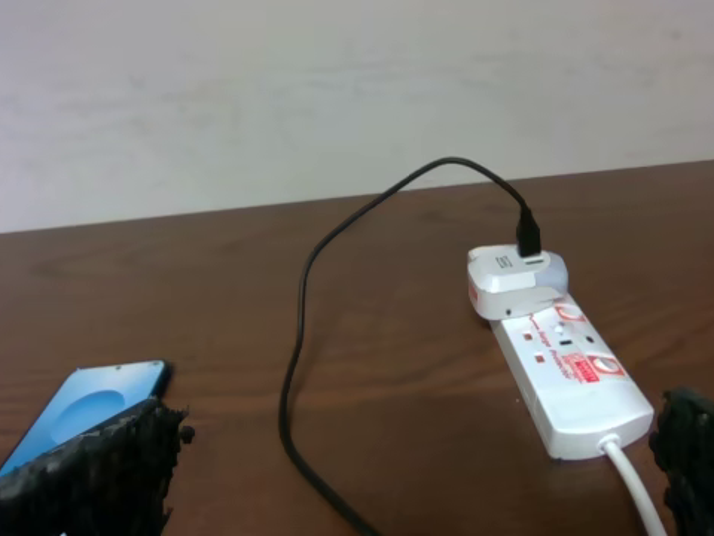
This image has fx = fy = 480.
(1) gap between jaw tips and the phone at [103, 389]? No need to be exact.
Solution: ~33 cm
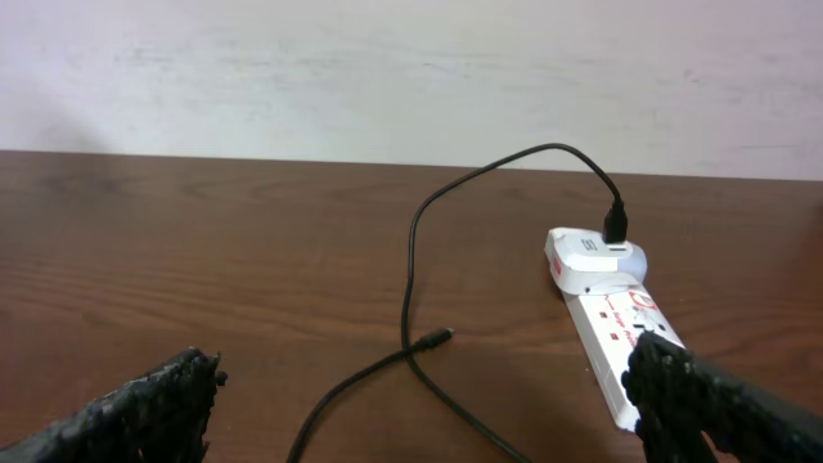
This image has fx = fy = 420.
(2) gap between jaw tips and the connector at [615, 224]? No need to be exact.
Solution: ~29 cm
